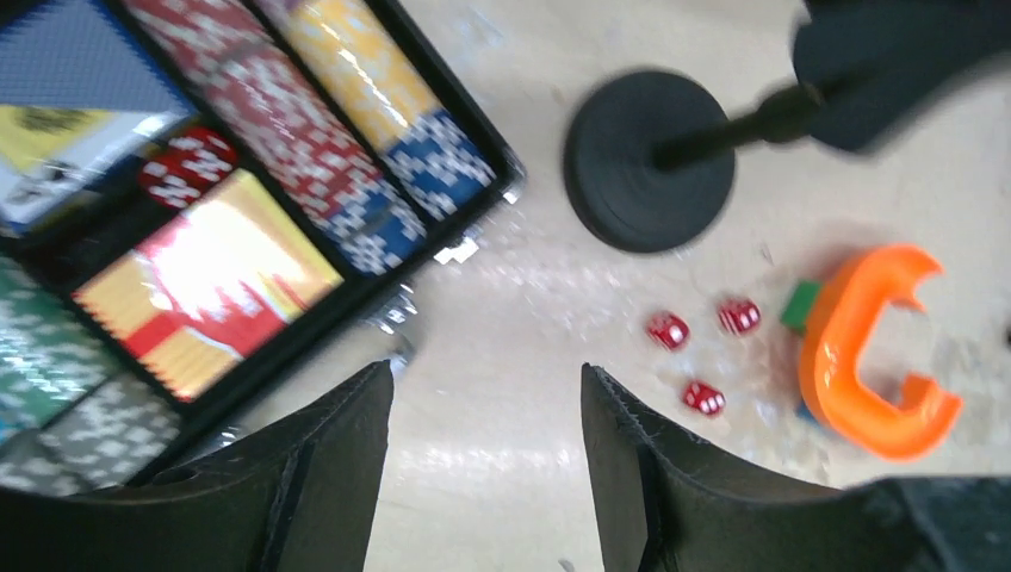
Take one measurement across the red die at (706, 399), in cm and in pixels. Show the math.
Actual span ≈ 2.4 cm
Edge pixels: (686, 389), (723, 407)
Span in the image = √((723 - 686)² + (407 - 389)²) = 41 px
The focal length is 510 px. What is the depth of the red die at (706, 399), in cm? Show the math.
Depth = focal length × actual span / span in the image = 510 × 2.4 / 41 = 29.9 cm
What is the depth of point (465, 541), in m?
0.300
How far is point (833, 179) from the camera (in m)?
0.348
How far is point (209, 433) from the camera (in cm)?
22.9
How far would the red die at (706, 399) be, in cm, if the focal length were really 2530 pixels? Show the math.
Depth = focal length × actual span / span in the image = 2530 × 2.4 / 41 = 148.1 cm
